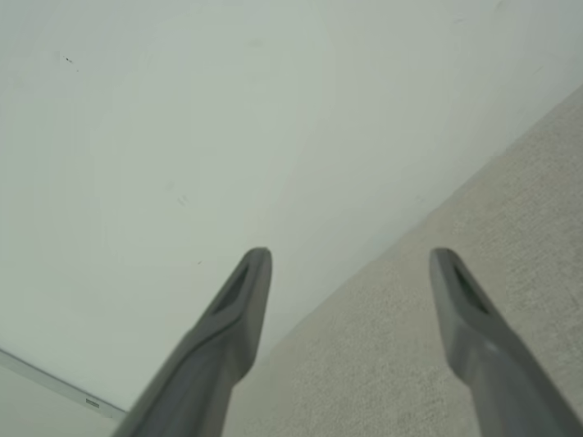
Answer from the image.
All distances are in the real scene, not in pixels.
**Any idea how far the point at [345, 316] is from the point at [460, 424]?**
229 millimetres

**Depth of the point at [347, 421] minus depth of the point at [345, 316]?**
-131 millimetres

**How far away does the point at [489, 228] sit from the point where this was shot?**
315 millimetres

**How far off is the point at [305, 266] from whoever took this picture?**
764 millimetres

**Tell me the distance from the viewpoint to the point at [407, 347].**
306 millimetres

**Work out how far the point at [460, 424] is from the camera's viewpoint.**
218 millimetres

